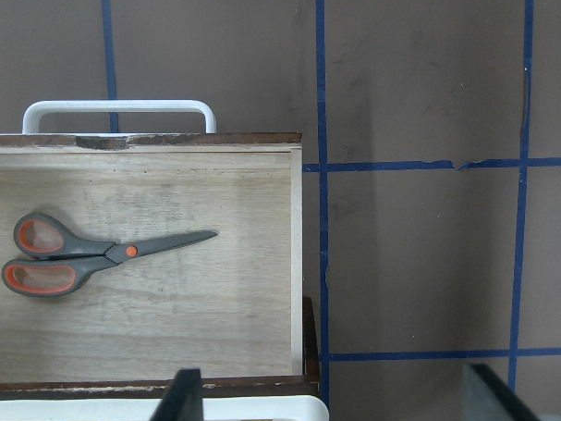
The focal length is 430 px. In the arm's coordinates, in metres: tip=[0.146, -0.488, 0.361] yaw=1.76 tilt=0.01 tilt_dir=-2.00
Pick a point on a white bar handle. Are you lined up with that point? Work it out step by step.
White bar handle: at (38, 110)
Where the gripper would land: (312, 240)
Offset right in the picture: about -0.236 m
Offset up in the picture: about 0.137 m
Picture right, in the arm's axes = (cos(yaw), sin(yaw)) = (cos(1.76), sin(1.76)) = (-0.188, 0.982)
Picture up, in the arm's axes = (-sin(yaw), cos(yaw)) = (-0.982, -0.188)
Move = offset right * picture right + offset up * picture up = -0.236 * (-0.188, 0.982) + 0.137 * (-0.982, -0.188) = (-0.090, -0.258) m
New position = tip + move = (0.146, -0.488) + (-0.090, -0.258) = (0.056, -0.746) m
Length of the move = sqrt((-0.090)^2 + (-0.258)^2) = 0.273 m
Lined up (within 0.02 m)? 0.273 >= 0.02, so no
